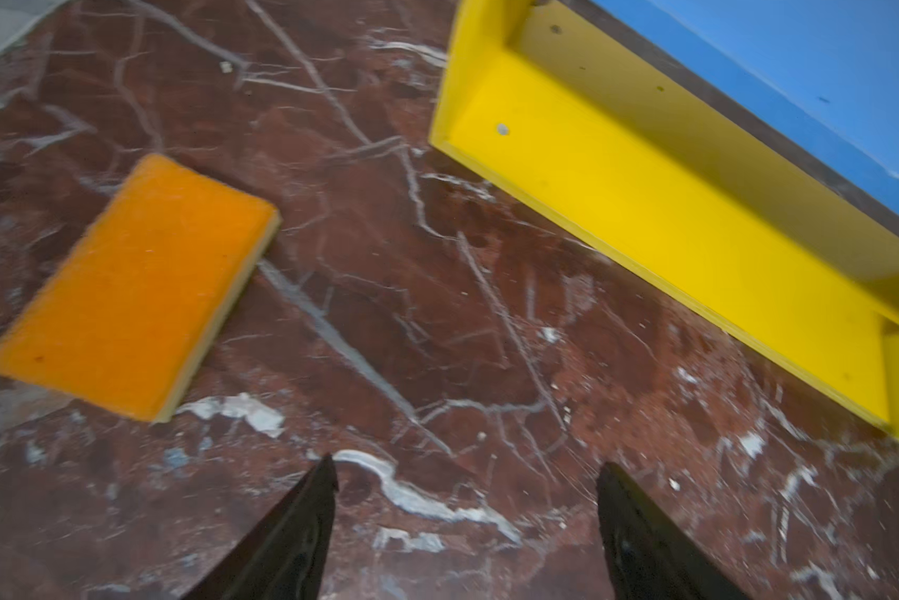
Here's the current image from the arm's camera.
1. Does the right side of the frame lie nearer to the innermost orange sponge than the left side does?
No
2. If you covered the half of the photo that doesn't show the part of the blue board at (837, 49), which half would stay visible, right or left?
Right
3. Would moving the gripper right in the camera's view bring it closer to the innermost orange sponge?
No
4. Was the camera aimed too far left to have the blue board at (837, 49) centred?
Yes
